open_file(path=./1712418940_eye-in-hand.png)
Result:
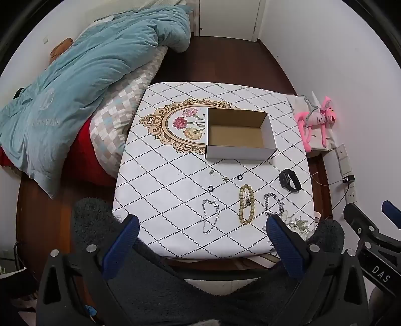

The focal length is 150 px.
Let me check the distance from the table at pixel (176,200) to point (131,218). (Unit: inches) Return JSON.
{"result_in": 10.6}
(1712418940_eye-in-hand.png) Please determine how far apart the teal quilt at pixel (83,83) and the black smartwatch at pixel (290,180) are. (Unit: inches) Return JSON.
{"result_in": 27.6}
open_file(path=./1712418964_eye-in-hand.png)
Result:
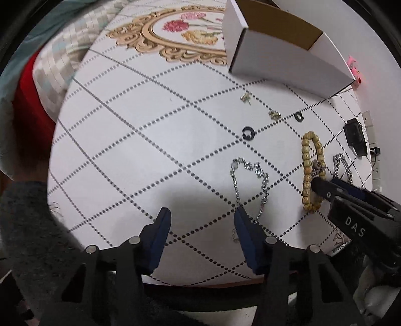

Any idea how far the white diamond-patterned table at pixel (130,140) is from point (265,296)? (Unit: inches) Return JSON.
{"result_in": 6.2}
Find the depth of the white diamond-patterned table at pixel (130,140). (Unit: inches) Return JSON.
{"result_in": 5.5}
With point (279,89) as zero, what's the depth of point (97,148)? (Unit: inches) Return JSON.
{"result_in": -1.0}
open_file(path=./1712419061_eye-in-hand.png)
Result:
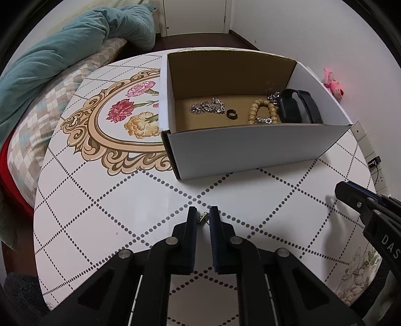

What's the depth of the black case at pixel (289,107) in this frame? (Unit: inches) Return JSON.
{"result_in": 6.2}
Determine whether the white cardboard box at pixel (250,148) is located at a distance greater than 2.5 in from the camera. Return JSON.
{"result": true}
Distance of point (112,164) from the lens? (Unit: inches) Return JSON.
{"result_in": 5.8}
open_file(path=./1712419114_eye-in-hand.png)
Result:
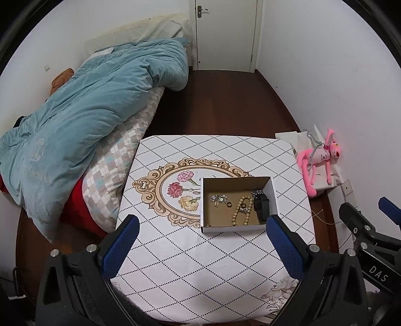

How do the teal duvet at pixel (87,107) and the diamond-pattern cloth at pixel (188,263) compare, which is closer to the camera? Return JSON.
{"result": "diamond-pattern cloth"}
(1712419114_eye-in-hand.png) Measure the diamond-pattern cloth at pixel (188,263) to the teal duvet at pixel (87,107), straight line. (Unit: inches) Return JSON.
{"result_in": 21.9}
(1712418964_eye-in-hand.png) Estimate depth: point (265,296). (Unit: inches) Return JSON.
{"result_in": 1.6}
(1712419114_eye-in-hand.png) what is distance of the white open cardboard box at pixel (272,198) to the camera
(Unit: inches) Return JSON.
{"result_in": 13.4}
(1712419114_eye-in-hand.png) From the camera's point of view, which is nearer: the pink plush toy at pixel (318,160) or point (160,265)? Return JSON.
{"result": "point (160,265)"}
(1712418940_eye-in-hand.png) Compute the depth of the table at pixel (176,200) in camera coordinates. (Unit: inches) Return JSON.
{"result_in": 14.2}
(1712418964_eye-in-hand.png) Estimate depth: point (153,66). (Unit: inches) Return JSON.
{"result_in": 5.9}
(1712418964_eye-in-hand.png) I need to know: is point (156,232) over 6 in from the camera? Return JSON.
{"result": false}
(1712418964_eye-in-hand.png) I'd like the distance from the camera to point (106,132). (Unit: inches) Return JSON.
{"result_in": 5.5}
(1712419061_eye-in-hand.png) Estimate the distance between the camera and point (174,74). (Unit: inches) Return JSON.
{"result_in": 5.9}
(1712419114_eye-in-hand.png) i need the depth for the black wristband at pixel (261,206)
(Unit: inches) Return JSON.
{"result_in": 14.2}
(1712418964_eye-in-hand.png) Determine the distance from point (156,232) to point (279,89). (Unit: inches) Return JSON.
{"result_in": 8.1}
